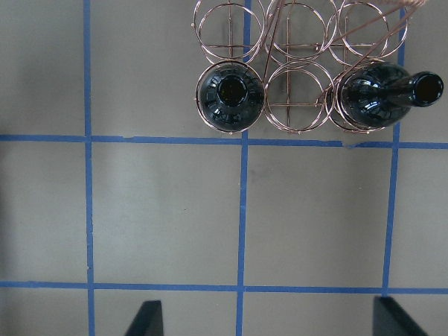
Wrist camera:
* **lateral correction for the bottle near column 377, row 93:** right: 128 millimetres
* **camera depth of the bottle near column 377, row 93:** 352 millimetres
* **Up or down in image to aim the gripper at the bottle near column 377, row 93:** up
